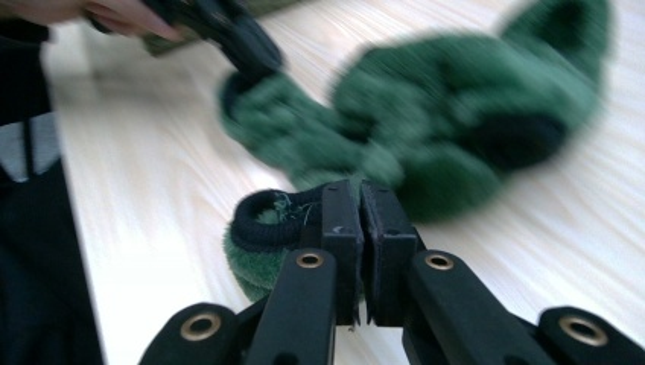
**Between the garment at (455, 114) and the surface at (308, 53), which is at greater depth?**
That would be the surface at (308, 53).

